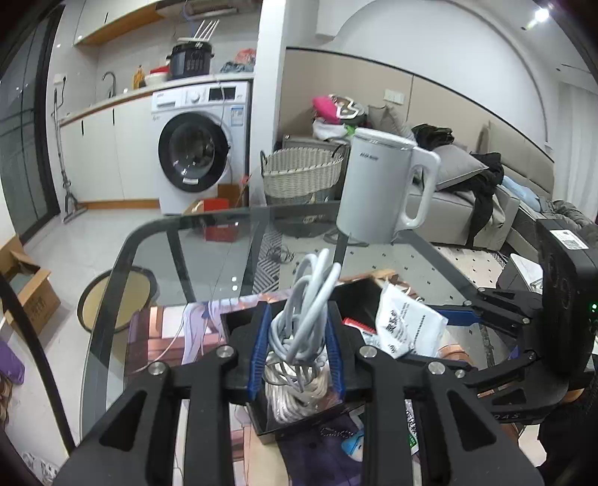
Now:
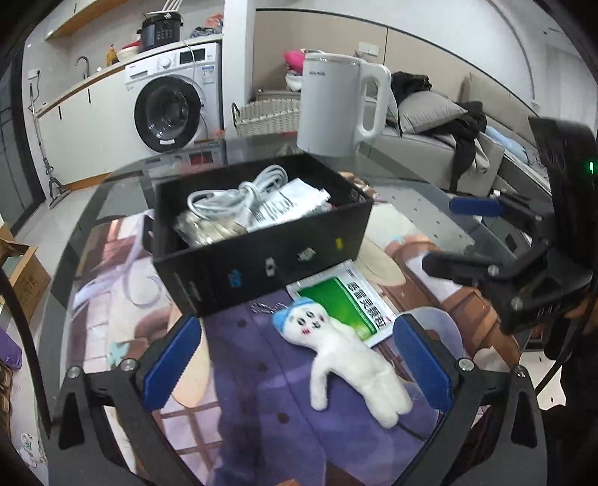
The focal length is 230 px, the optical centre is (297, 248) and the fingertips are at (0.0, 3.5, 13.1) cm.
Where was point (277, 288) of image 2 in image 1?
[342, 415]
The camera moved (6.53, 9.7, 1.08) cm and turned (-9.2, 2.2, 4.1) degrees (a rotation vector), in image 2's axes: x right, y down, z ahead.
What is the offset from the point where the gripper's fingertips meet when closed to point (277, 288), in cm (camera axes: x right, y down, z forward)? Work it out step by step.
Same point in image 1: (342, 415)
Lens distortion: too large to triangulate
Depth ≈ 19.6 cm
Right of the camera = (x - centre x) × depth / focal length = (277 - 297) × 19.6 / 230 = -1.7 cm
Down from the camera = (y - centre y) × depth / focal length = (288 - 248) × 19.6 / 230 = 3.4 cm
From the fingertips = (right, down, depth) - fingertips = (-1.7, 3.4, 19.6) - (0.0, 3.5, 13.1) = (-1.7, -0.1, 6.5) cm
Is that point where the fingertips would close? no
